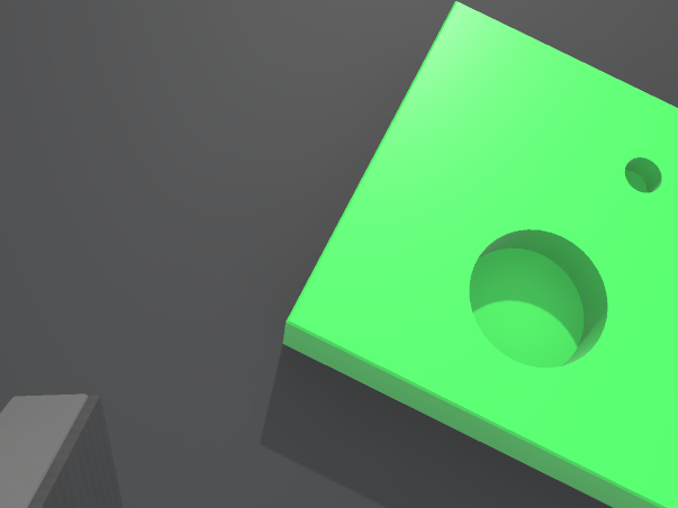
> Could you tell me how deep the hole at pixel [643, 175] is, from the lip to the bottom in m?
0.007 m
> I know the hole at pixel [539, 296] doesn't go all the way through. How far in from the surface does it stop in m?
0.012 m
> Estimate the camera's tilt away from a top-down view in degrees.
20 deg
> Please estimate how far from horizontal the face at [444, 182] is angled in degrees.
0 deg
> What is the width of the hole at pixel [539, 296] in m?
0.030 m
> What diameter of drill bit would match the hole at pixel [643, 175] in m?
0.009 m
